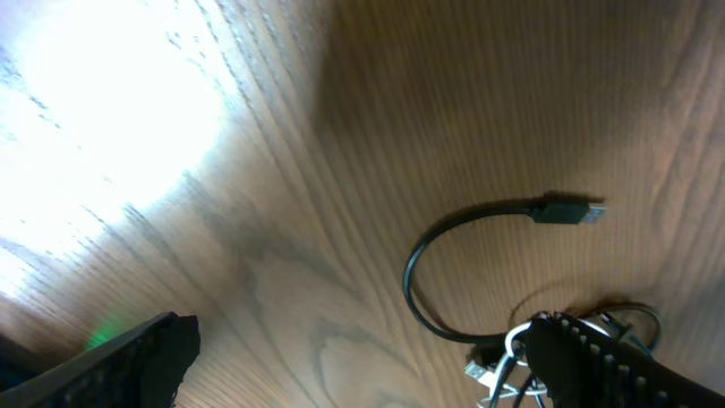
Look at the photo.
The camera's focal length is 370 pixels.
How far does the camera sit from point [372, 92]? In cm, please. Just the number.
15.6

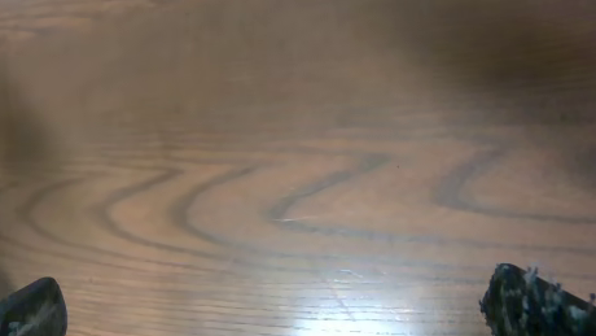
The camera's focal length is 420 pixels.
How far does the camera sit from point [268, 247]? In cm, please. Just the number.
36.3

